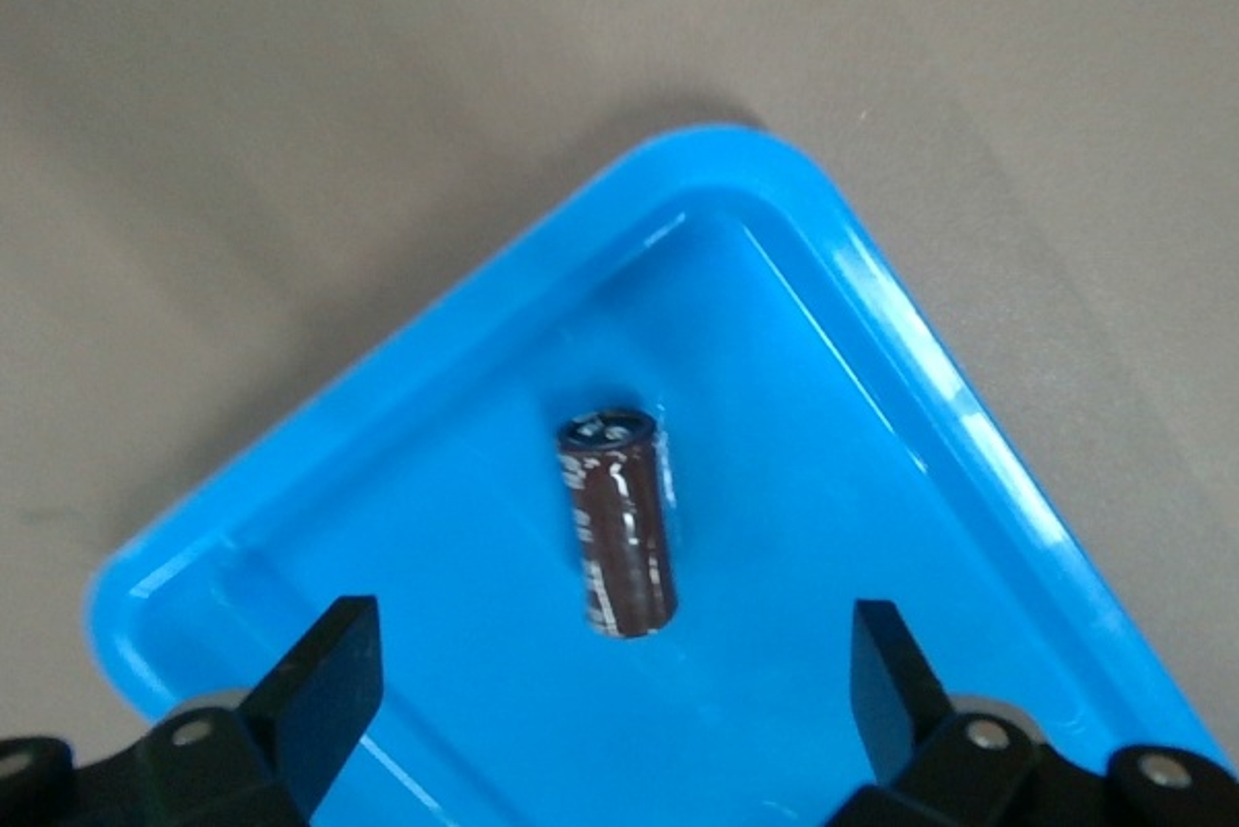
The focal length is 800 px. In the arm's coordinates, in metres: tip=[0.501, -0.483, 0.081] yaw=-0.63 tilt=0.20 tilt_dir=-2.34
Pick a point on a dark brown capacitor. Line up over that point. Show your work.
Dark brown capacitor: pixel (617, 524)
Where the gripper would land: (634, 504)
Gap right in the image ≈ -0.004 m
Gap up in the image ≈ -0.006 m
Image right, in the arm's axes = (cos(yaw), sin(yaw)) = (cos(-0.63), sin(-0.63)) = (0.808, -0.589)
Image up, in the arm's axes = (-sin(yaw), cos(yaw)) = (0.589, 0.808)
Move = gap right · image right + gap up · image up = -0.004 · (0.808, -0.589) + (-0.006) · (0.589, 0.808) = (-0.007, -0.002) m
Target = tip + move = (0.501, -0.483) + (-0.007, -0.002) = (0.494, -0.485) m
Distance to move = √((-0.007)² + (-0.002)²) = 0.007 m
Lined up before the move (within 0.02 m)? 0.007 < 0.02, so yes
